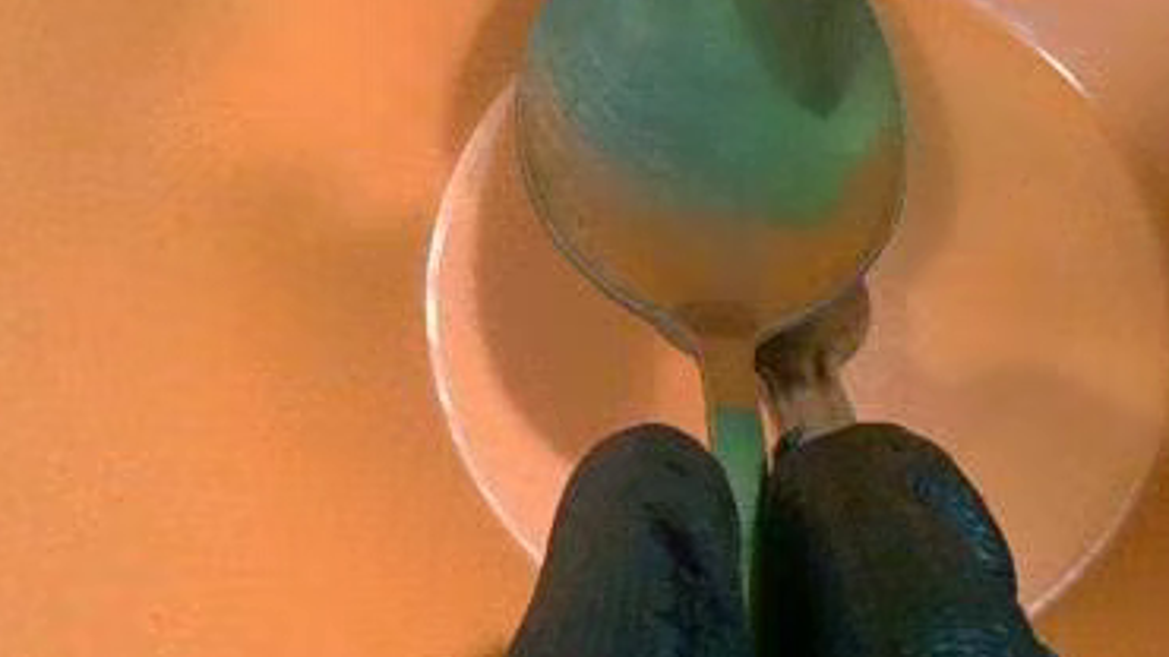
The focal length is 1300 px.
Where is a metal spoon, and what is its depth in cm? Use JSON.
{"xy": [715, 99], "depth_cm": 13.9}
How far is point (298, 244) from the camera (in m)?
0.138
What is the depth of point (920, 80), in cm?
15.2
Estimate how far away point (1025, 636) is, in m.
0.069
